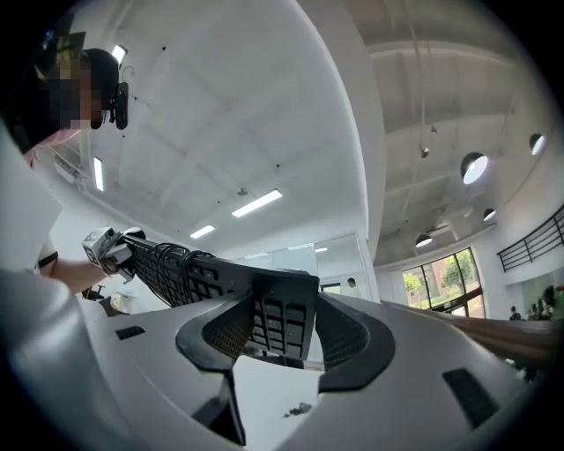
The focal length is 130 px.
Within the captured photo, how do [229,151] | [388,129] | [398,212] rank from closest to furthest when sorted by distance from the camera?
1. [388,129]
2. [229,151]
3. [398,212]

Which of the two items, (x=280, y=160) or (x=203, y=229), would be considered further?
(x=203, y=229)

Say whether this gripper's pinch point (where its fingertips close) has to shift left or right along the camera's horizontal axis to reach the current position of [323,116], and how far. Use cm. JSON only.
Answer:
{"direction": "right", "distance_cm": 69.1}

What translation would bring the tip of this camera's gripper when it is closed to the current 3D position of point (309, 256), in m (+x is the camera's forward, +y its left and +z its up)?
(2.644, -0.569, -0.563)

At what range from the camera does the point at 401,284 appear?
3.515m

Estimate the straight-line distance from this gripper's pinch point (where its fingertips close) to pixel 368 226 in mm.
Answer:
2180

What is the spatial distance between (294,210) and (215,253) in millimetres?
3525

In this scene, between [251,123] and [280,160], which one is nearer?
[251,123]

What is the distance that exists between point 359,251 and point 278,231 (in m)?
2.026

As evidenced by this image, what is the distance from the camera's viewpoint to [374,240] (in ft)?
7.505

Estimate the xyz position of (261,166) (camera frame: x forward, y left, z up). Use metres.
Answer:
(2.724, 0.480, 1.331)

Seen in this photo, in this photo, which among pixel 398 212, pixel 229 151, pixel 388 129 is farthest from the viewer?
pixel 398 212

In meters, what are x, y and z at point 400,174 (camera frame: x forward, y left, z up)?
(2.305, -2.650, 1.201)

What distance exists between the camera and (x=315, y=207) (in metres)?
3.226

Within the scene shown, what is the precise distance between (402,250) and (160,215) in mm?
8680

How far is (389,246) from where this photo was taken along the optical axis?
13.408ft

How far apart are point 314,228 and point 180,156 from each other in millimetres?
3483

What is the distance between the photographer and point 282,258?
3.086 metres

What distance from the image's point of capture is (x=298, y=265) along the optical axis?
2794mm

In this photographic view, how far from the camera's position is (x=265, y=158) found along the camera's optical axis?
256.4 cm

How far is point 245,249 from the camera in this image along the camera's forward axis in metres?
3.883

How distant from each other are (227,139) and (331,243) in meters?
2.999

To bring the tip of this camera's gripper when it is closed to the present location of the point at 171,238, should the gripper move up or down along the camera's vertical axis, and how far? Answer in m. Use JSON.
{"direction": "down", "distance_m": 0.298}

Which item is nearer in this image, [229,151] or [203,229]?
[229,151]

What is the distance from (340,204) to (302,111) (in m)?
2.056

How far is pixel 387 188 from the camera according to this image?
2.677 metres

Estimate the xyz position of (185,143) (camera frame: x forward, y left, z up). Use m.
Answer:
(2.087, 2.009, 1.744)
